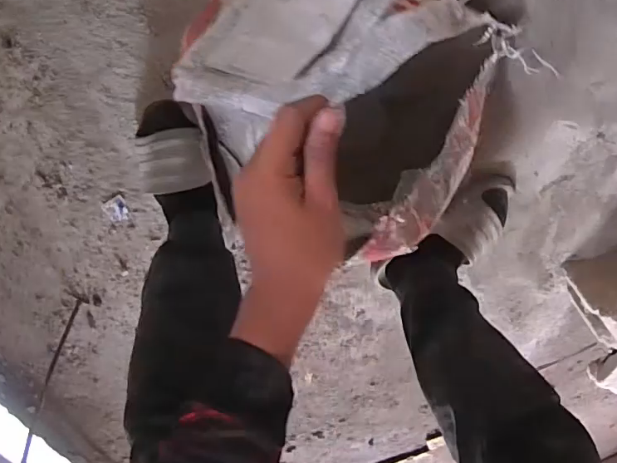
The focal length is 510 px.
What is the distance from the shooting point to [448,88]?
58.9cm

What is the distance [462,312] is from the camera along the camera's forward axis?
0.70 m

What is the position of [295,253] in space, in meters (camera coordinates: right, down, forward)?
(-0.008, 0.013, 0.310)

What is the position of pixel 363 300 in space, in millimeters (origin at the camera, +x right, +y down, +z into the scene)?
(97, 125, 927)

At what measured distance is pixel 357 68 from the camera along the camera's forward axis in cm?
31.5

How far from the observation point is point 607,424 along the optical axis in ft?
4.38

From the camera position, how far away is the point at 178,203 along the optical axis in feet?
2.37

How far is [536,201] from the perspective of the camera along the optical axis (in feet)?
2.68

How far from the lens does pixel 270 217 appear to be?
0.31 meters

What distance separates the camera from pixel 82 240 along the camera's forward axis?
0.81 metres

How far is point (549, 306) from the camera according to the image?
1.00 meters

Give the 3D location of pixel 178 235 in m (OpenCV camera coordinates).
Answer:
(-0.181, 0.007, 0.689)
